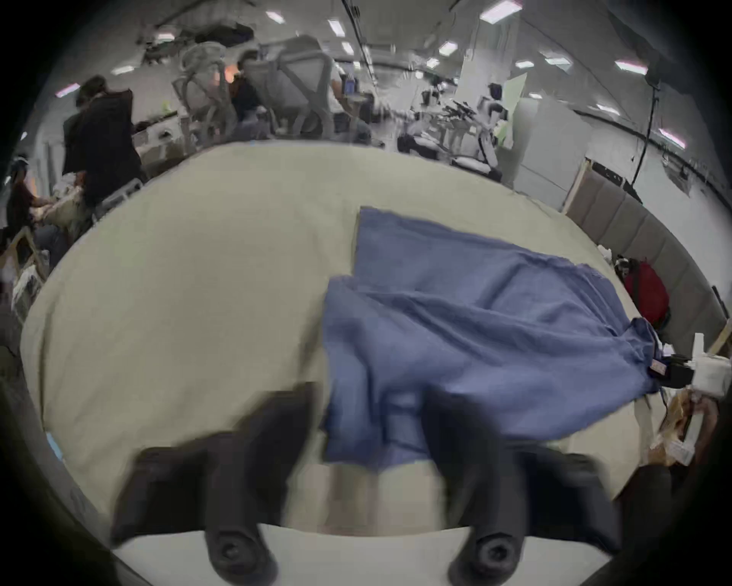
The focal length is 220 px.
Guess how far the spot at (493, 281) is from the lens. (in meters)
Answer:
0.241 metres
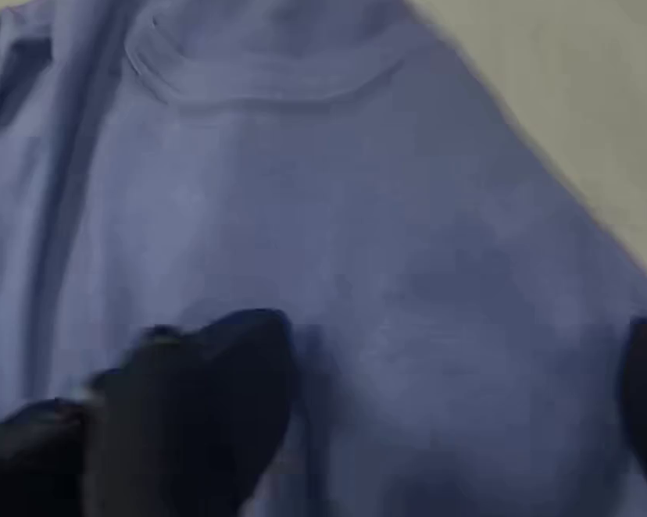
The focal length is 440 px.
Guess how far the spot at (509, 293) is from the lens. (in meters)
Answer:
0.106 metres
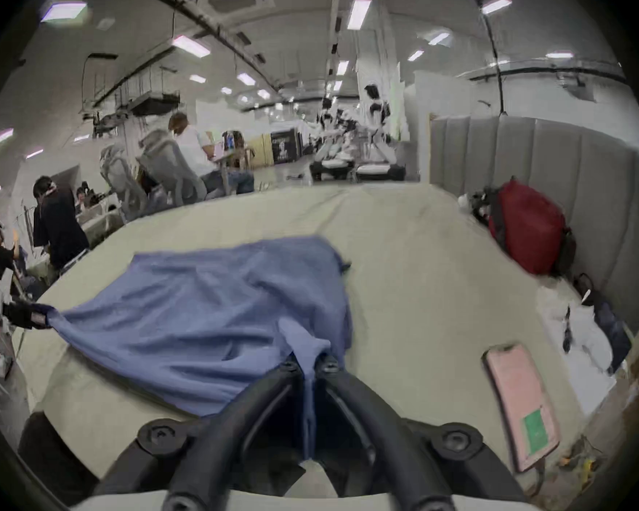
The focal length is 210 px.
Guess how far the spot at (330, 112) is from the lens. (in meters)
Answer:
3.065 metres
